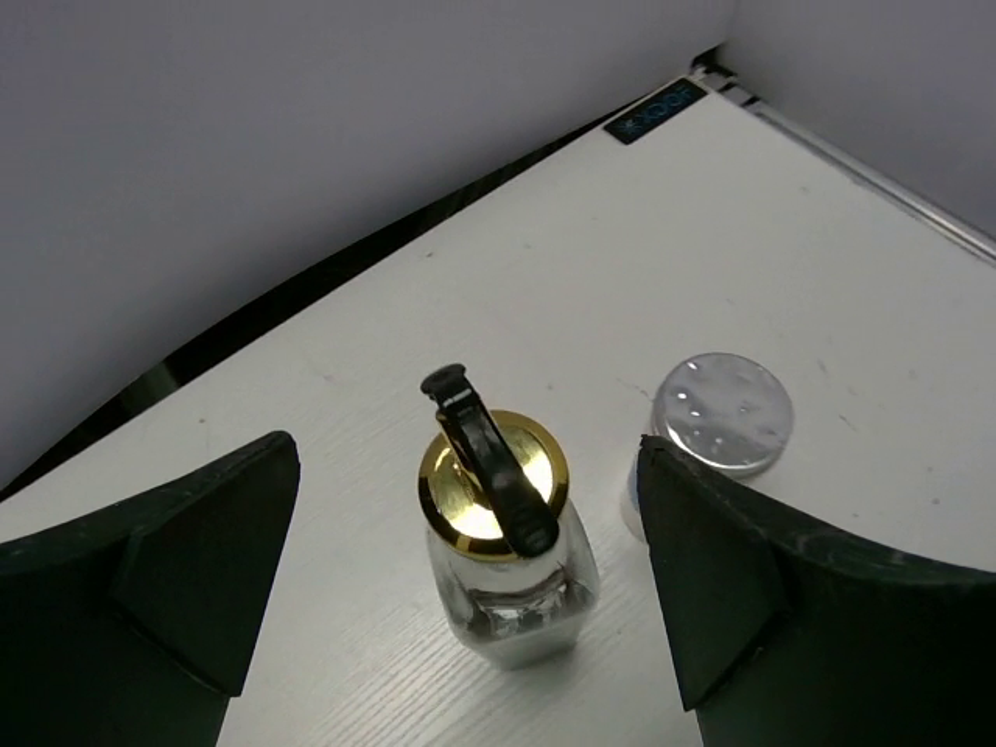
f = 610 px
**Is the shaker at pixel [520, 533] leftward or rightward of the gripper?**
Right.

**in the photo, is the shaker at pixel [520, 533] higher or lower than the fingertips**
Lower.

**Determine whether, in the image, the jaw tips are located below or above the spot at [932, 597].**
Above.

